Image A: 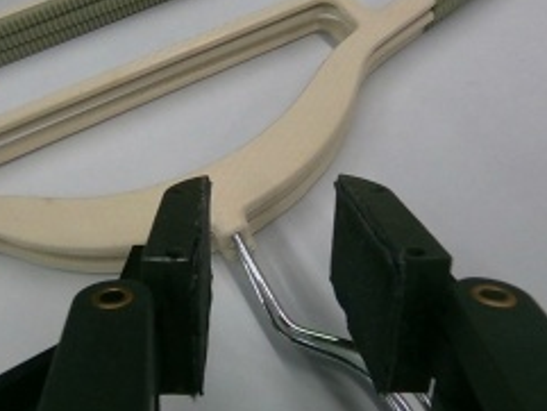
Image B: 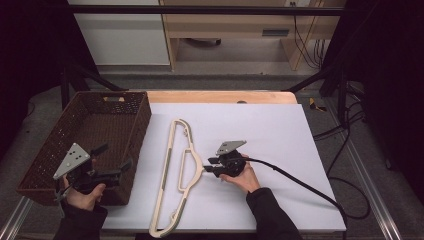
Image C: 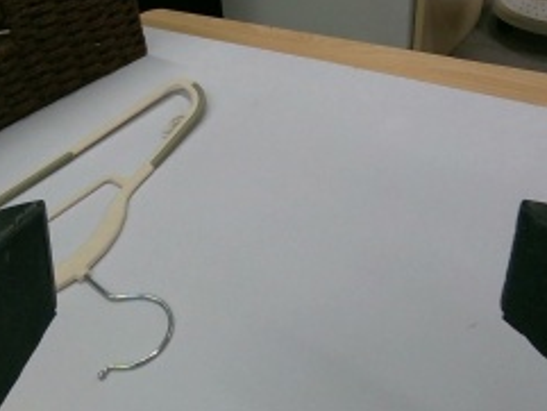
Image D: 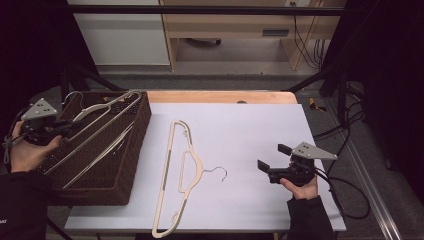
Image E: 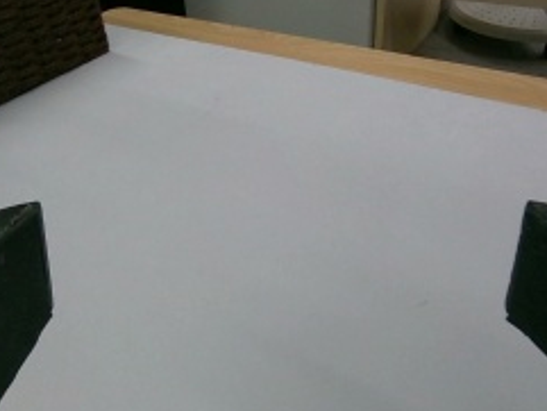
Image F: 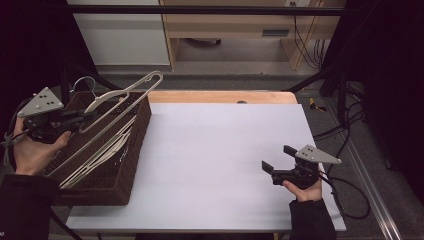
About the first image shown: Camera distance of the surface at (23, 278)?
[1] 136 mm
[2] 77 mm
1
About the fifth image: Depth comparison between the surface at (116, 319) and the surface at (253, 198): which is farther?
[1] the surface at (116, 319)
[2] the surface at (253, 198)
2
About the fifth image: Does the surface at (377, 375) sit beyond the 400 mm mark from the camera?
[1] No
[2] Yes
1
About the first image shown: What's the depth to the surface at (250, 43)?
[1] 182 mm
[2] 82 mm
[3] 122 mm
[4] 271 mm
1
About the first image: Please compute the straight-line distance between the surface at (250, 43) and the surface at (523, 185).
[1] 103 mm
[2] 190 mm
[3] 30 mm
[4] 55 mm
1
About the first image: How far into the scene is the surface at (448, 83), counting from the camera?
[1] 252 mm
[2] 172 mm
2
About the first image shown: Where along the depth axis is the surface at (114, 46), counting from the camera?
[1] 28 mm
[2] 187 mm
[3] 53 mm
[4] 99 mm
2
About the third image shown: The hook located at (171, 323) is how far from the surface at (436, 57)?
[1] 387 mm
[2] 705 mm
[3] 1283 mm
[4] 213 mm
1
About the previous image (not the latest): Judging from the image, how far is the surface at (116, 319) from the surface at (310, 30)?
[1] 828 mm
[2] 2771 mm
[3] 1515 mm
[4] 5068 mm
3
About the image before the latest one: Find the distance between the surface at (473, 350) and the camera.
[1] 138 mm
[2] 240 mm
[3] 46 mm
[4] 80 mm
2
